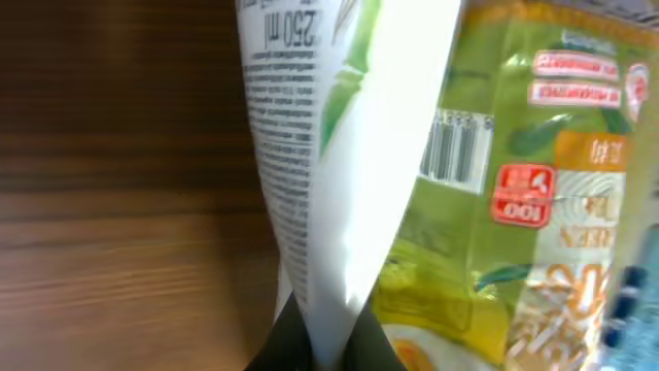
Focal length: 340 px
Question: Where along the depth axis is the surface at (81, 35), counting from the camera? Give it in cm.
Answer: 9.2 cm

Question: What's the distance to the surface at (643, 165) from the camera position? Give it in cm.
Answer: 10.4 cm

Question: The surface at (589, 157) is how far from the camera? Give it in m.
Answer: 0.085 m

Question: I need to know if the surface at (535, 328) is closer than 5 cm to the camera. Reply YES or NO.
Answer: NO

